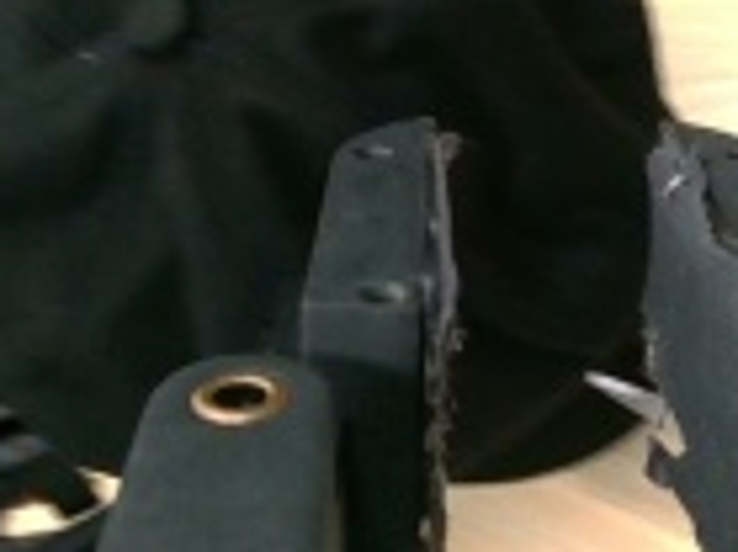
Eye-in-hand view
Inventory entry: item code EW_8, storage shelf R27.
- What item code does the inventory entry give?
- The inventory entry gives the item code EW_8.
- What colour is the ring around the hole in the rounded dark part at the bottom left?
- The ring is a brassy gold colour.
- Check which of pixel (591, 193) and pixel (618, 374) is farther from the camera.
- pixel (618, 374)
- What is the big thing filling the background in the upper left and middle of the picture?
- It looks like a dark fabric cap with a button on top.
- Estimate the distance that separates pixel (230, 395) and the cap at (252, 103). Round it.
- approximately 8 inches
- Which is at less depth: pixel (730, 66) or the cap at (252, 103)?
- the cap at (252, 103)
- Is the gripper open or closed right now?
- The gripper is open, with a gap between its two jaws.
